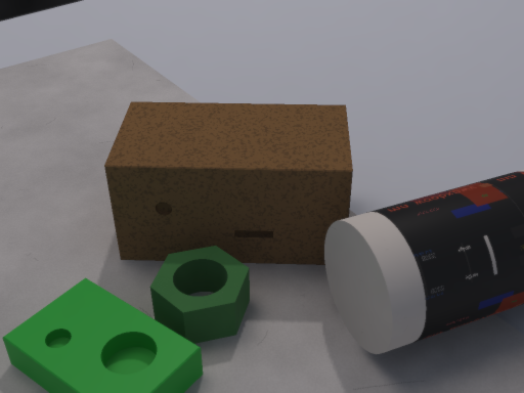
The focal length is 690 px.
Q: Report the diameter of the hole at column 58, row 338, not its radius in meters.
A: 0.011 m
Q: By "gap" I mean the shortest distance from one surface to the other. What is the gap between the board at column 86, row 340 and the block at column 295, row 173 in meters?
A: 0.031 m
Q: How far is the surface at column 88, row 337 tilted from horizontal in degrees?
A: 0 degrees
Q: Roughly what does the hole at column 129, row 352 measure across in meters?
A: 0.022 m
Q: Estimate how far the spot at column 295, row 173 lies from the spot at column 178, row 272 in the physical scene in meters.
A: 0.069 m
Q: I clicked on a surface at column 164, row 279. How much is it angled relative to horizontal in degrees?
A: 0 degrees
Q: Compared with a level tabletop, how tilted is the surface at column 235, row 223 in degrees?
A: 90 degrees
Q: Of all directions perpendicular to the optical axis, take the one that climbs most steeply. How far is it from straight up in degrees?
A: 36 degrees
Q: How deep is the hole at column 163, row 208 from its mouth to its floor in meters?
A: 0.003 m
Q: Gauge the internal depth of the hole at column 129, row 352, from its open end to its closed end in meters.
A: 0.009 m
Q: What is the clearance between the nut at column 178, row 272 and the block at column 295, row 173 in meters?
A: 0.011 m
